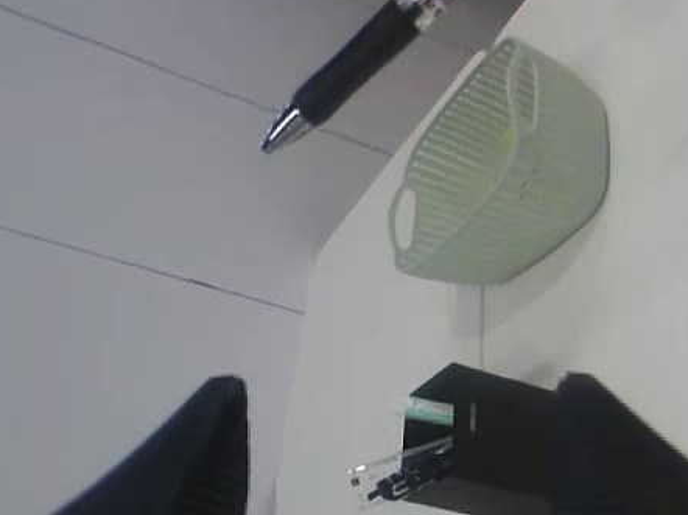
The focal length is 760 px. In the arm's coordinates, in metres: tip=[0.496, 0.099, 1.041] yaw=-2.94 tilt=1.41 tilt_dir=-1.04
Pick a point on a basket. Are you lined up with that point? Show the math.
Basket: pixel (505, 176)
Going straight down, the gripper lands: right of the picture
Gap right in the picture ≈ -0.174 m
Gap up in the picture ≈ 0.362 m
Picture right, in the arm's axes = (cos(yaw), sin(yaw)) = (cos(-2.94), sin(-2.94)) = (-0.980, -0.200)
Picture up, in the arm's axes = (-sin(yaw), cos(yaw)) = (0.200, -0.980)
Move = gap right * picture right + gap up * picture up = -0.174 * (-0.980, -0.200) + 0.362 * (0.200, -0.980) = (0.243, -0.320) m
Goal = tip + move = (0.496, 0.099) + (0.243, -0.320) = (0.739, -0.221) m
Distance to move = sqrt(0.243^2 + (-0.320)^2) = 0.402 m
Lined up (within 0.02 m)? 0.402 >= 0.02, so no
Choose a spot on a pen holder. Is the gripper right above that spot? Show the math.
Pen holder: pixel (495, 479)
Going straight down, the gripper lands: right of the picture
Gap right in the picture ≈ -0.268 m
Gap up in the picture ≈ 0.181 m
Picture right, in the arm's axes = (cos(yaw), sin(yaw)) = (cos(-2.94), sin(-2.94)) = (-0.980, -0.200)
Picture up, in the arm's axes = (-sin(yaw), cos(yaw)) = (0.200, -0.980)
Move = gap right * picture right + gap up * picture up = -0.268 * (-0.980, -0.200) + 0.181 * (0.200, -0.980) = (0.299, -0.124) m
Goal = tip + move = (0.496, 0.099) + (0.299, -0.124) = (0.795, -0.025) m
Distance to move = sqrt(0.299^2 + (-0.124)^2) = 0.324 m
Lined up (within 0.02 m)? 0.324 >= 0.02, so no
